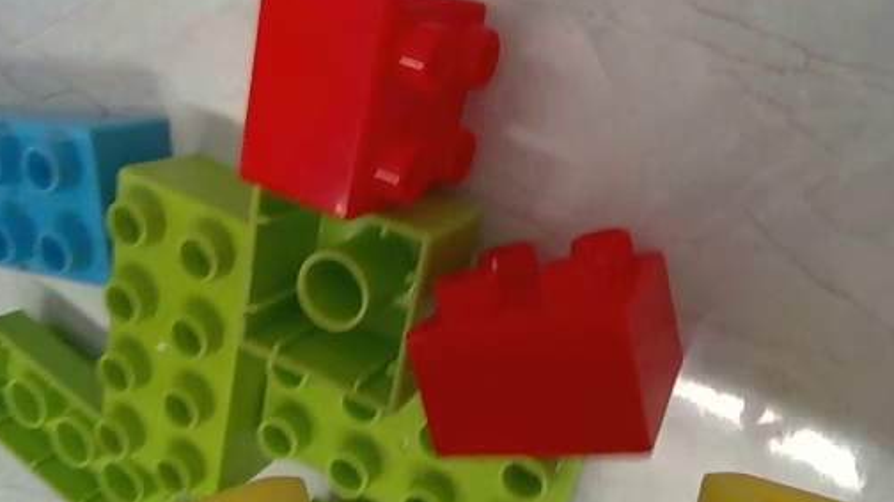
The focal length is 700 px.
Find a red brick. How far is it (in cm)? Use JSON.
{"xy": [543, 355], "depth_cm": 9.0}
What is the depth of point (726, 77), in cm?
10.1
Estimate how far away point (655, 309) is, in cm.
9.9
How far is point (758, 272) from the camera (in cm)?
10.7
